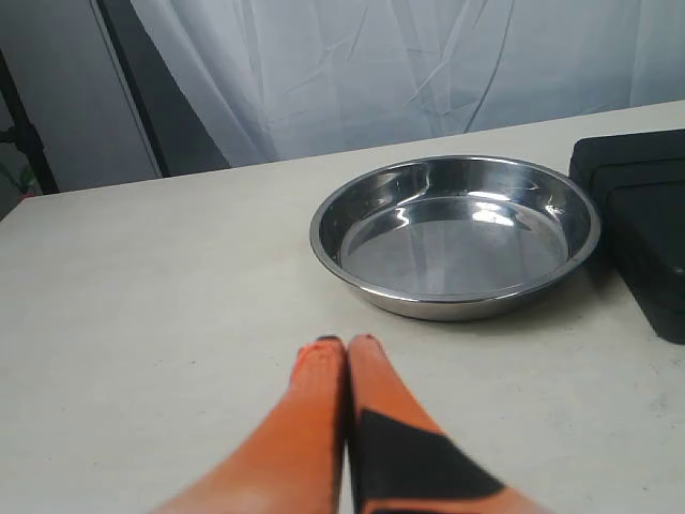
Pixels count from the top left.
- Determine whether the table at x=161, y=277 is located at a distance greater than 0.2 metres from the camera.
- yes
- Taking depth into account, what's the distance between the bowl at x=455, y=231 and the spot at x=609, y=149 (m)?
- 0.149 metres
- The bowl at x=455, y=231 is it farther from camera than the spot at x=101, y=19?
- no
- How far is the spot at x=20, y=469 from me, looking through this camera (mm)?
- 342 millimetres
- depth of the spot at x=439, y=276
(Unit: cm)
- 44.2 centimetres
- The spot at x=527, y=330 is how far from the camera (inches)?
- 14.8 inches
